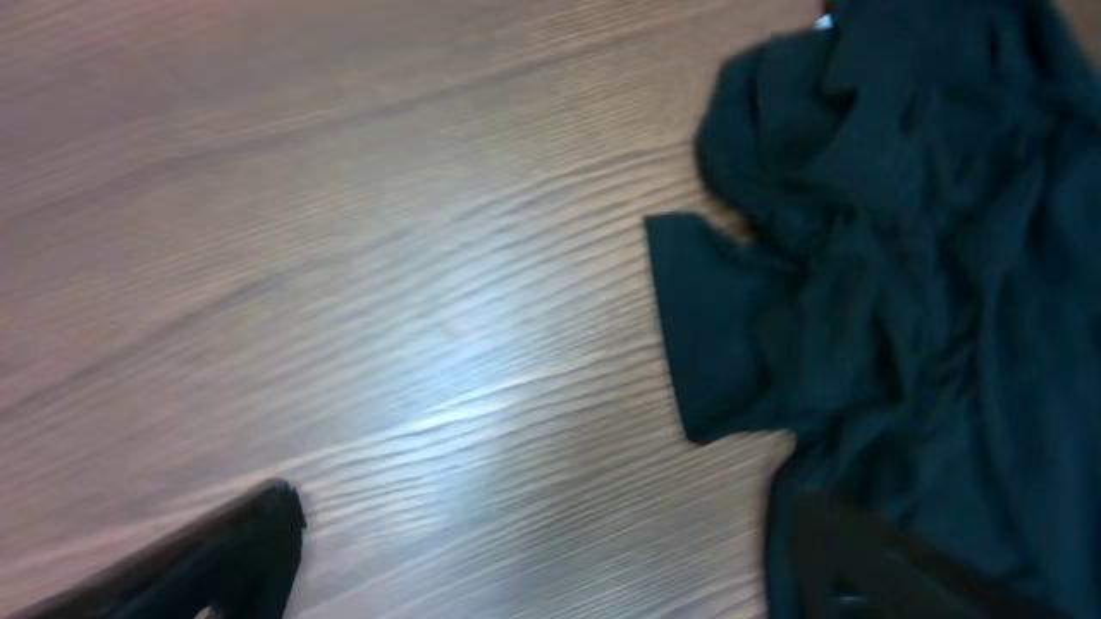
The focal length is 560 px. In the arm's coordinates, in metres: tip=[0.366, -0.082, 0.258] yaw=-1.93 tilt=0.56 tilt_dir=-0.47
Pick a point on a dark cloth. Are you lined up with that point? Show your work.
Dark cloth: at (885, 332)
Going straight down, the gripper lands at: (518, 413)
Error right in the image ≈ 0.227 m
Error up in the image ≈ 0.053 m
Image right, in the arm's axes = (cos(yaw), sin(yaw)) = (cos(-1.93), sin(-1.93)) = (-0.352, -0.936)
Image up, in the arm's axes = (-sin(yaw), cos(yaw)) = (0.936, -0.352)
Move = error right × image right + error up × image up = 0.227 × (-0.352, -0.936) + 0.053 × (0.936, -0.352) = (-0.030, -0.231) m
Goal = tip + move = (0.366, -0.082) + (-0.030, -0.231) = (0.336, -0.313) m
Length of the move = √((-0.030)² + (-0.231)²) = 0.233 m
Lined up (within 0.02 m)? 0.233 ≥ 0.02, so no
